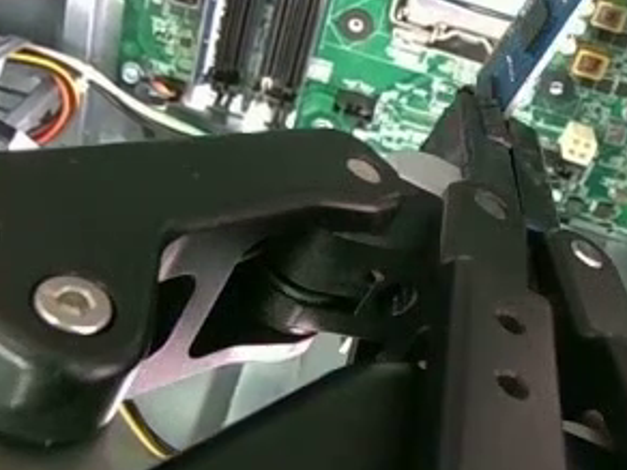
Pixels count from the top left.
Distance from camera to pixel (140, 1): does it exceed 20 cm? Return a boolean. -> True
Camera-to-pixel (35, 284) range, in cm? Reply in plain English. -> Pixel (35, 284) sits about 7.7 cm away.
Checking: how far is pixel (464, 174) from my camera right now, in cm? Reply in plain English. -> About 13.6 cm.
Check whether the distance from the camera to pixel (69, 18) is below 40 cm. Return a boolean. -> True
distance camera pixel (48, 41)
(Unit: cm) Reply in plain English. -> Somewhere near 33.5 cm.
